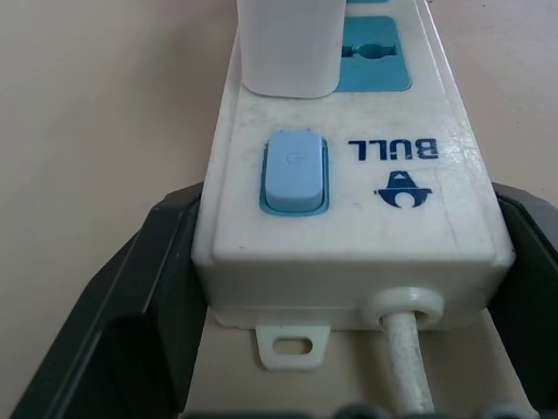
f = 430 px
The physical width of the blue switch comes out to 0.4 inches.
